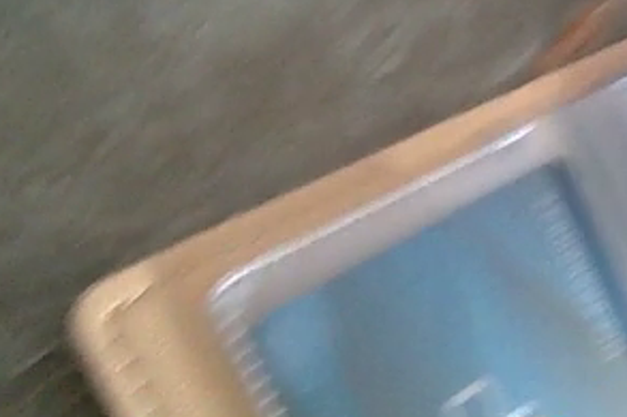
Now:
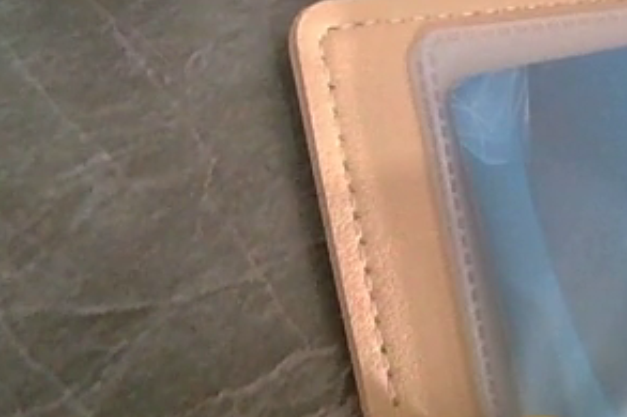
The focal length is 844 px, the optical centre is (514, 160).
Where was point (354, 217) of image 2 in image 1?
moved
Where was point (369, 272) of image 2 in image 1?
moved
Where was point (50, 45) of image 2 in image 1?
[85, 9]
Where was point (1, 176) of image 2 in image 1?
[36, 114]
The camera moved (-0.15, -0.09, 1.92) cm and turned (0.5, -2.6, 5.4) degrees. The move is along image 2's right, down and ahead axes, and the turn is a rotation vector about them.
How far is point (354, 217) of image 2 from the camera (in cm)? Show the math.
Match in image 1: it moved, so can't triangulate
Estimated depth ≈ 9.6 cm
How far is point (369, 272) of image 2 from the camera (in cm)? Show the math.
Match in image 1: it moved, so can't triangulate
Estimated depth ≈ 9.5 cm
